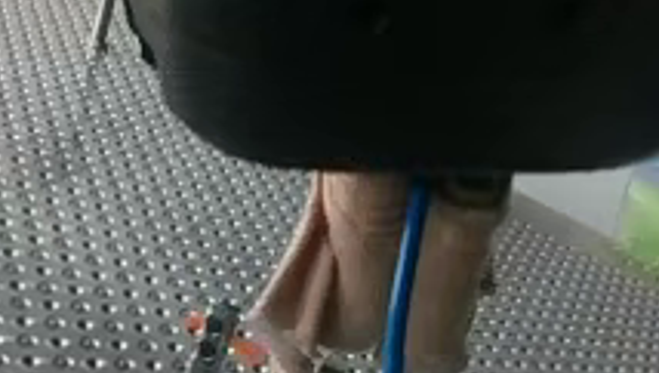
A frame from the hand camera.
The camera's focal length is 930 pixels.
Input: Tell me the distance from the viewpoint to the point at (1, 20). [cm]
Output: approximately 74.6 cm
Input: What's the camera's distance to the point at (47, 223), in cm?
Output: approximately 52.0 cm
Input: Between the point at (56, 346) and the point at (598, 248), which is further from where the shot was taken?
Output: the point at (598, 248)
